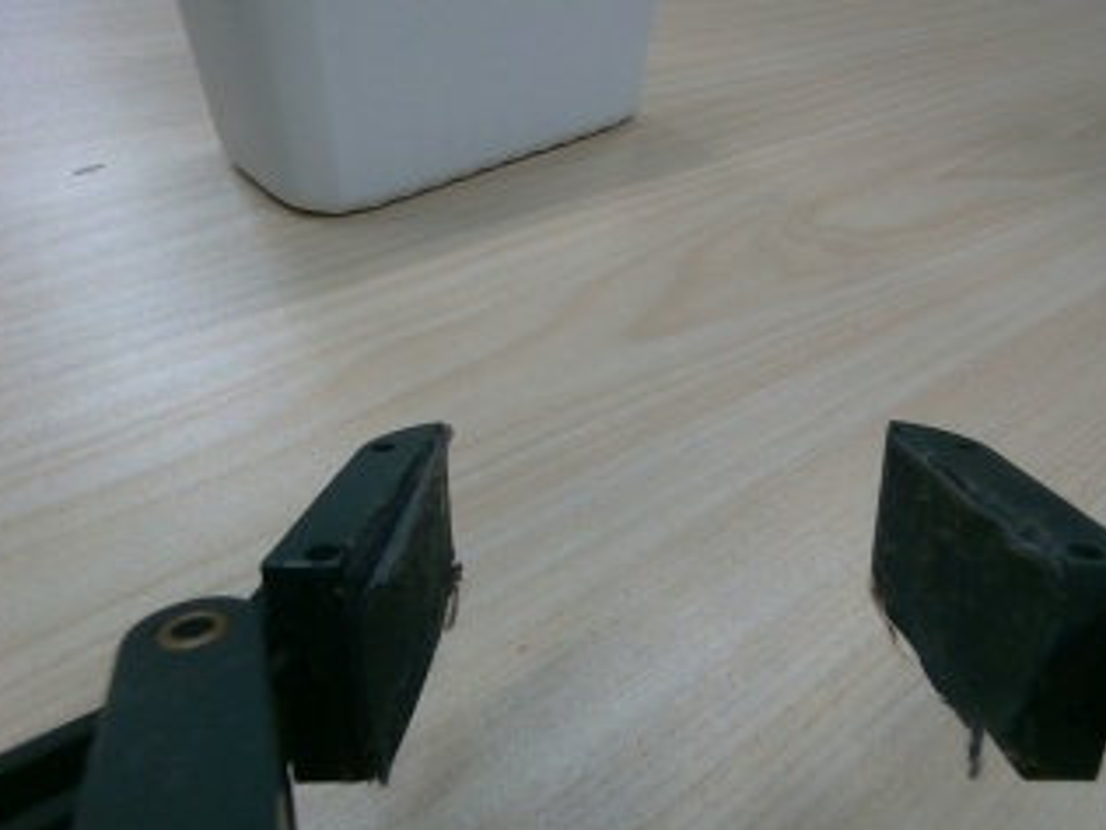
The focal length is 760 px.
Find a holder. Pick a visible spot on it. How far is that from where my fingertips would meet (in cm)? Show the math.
Where the fingertips would meet: pixel (670, 470), depth ≈ 11.4 cm
Holder: pixel (414, 89), depth ≈ 20.6 cm
Forward = object depth - fingertip depth = 20.6 - 11.4 = 9.2 cm
Right of the fingertips ≈ -6.2 cm
Down from the fingertips ≈ -9.8 cm
Total distance = √(forward² + right² + down²) = √(9.2² + (-6.2)² + (-9.8)²) = 14.8 cm
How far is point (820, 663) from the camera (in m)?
0.13
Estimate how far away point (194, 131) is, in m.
0.25
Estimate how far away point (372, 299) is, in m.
0.20
